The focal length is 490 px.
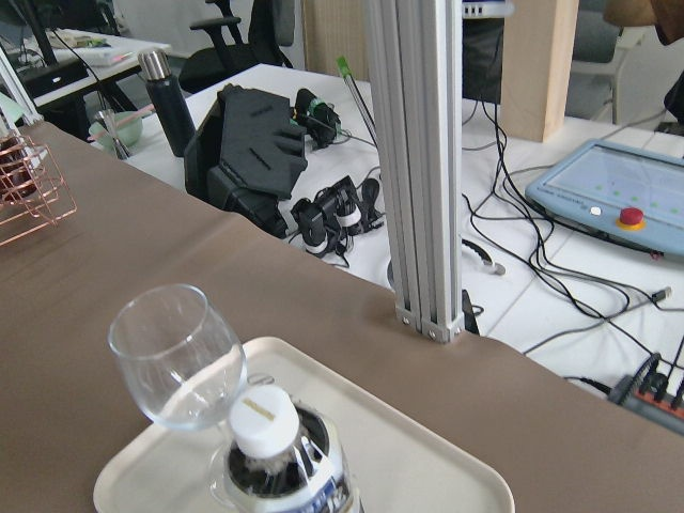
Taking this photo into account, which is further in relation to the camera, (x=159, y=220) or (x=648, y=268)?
(x=159, y=220)

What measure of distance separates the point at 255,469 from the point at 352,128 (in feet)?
3.339

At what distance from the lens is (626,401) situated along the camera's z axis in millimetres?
498

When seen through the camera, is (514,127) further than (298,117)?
No

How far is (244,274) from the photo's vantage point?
2.233ft

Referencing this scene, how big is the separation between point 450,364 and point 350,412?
112 mm

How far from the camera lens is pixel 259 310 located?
616 mm

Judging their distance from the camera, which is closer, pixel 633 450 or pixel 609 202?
pixel 633 450

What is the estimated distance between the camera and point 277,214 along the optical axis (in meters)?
0.844

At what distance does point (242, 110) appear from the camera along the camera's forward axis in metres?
0.910

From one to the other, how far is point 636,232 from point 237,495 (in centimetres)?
68.8

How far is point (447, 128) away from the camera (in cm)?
36.7

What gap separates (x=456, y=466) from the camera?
42.0 cm

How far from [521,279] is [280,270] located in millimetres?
354

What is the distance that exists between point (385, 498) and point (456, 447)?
0.253 feet

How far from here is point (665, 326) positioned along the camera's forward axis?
0.629 meters

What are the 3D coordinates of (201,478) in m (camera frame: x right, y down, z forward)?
(-0.129, 0.203, 0.449)

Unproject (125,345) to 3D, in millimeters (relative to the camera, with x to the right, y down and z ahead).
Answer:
(-144, 60, 327)

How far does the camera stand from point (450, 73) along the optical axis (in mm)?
346

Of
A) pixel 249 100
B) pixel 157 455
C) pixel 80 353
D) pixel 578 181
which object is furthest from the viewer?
pixel 249 100

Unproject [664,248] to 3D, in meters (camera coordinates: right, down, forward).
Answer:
(0.461, -0.009, 0.708)

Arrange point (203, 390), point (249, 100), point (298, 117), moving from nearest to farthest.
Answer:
point (203, 390) → point (249, 100) → point (298, 117)

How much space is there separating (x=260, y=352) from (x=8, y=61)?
1.057 metres
